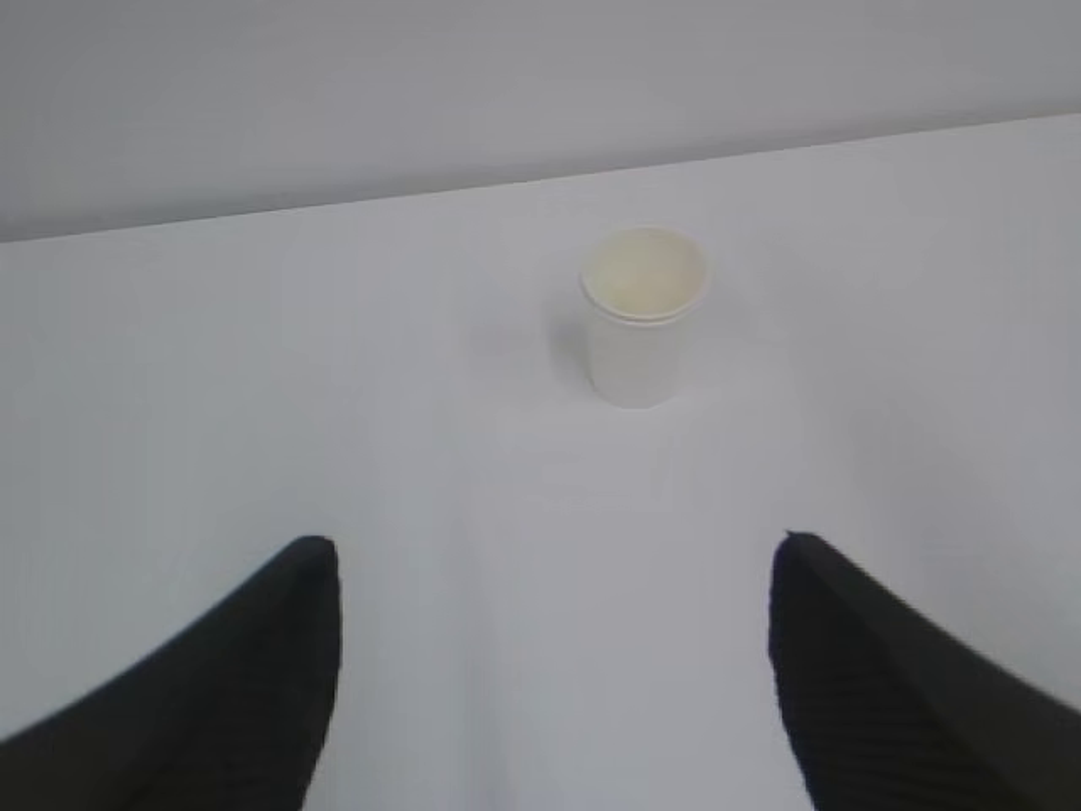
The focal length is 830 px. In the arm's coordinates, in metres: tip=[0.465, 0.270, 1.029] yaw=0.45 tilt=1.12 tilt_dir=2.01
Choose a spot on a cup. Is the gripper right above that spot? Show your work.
Cup: at (644, 316)
Going straight down, the gripper lands: below the image
Offset right in the image ≈ 0.052 m
Offset up in the image ≈ 0.250 m
Image right, in the arm's axes = (cos(yaw), sin(yaw)) = (cos(0.45), sin(0.45)) = (0.900, 0.435)
Image up, in the arm's axes = (-sin(yaw), cos(yaw)) = (-0.435, 0.900)
Move = offset right · image right + offset up · image up = 0.052 · (0.900, 0.435) + 0.250 · (-0.435, 0.900) = (-0.062, 0.248) m
Target = tip + move = (0.465, 0.270) + (-0.062, 0.248) = (0.403, 0.518) m
Distance to move = √((-0.062)² + 0.248²) = 0.256 m
Lined up (within 0.02 m)? 0.256 ≥ 0.02, so no
